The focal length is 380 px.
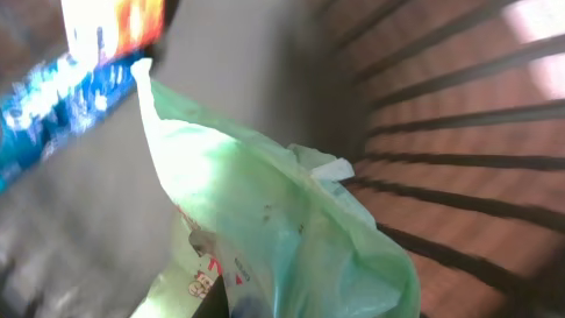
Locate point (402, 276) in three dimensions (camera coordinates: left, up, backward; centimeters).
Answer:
(-2.3, -2.3, -7.5)

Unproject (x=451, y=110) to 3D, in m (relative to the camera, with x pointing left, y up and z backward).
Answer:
(-0.121, 0.035, -0.279)

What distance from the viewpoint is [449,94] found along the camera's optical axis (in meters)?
0.28

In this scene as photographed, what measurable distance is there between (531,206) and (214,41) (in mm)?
273

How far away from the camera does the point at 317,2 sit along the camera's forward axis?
1.108 feet

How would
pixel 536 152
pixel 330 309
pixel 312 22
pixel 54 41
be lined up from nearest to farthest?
pixel 330 309, pixel 536 152, pixel 54 41, pixel 312 22

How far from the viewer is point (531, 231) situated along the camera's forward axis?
171mm

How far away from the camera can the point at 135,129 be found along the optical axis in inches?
12.62

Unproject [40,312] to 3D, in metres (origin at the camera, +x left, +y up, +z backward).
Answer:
(0.200, -0.126, -0.294)

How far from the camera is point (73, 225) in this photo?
30.5 centimetres

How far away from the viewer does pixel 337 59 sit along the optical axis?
0.36m

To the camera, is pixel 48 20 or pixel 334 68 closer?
pixel 48 20

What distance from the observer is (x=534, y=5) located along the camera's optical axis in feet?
0.68

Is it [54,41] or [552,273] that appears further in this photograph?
[54,41]

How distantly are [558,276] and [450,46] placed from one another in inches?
6.48

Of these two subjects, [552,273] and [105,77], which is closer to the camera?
[552,273]

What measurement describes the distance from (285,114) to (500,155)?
0.604 ft

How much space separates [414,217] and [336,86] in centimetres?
17.4

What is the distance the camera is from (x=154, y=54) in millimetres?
328

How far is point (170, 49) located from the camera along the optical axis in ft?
1.09

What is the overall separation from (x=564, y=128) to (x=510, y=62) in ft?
0.17

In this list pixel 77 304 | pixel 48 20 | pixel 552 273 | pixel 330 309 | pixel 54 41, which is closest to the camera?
pixel 330 309
